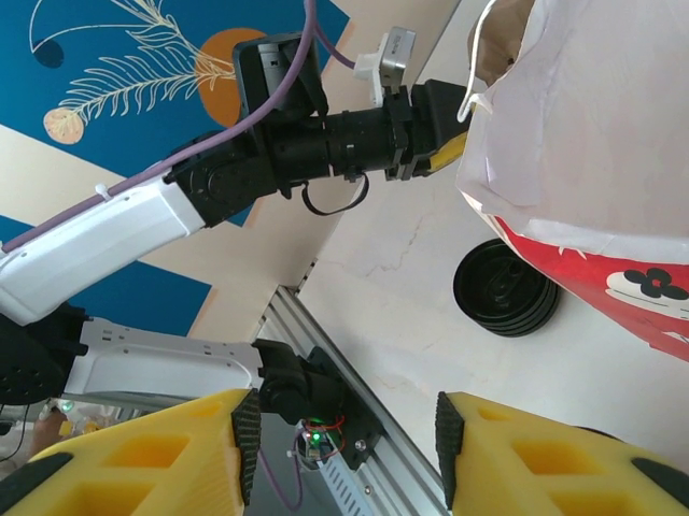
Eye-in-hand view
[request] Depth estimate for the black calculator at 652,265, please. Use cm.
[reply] The camera can't see the black calculator from here.
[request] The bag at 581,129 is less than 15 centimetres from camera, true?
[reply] no
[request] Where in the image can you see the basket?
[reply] I can't spot any basket.
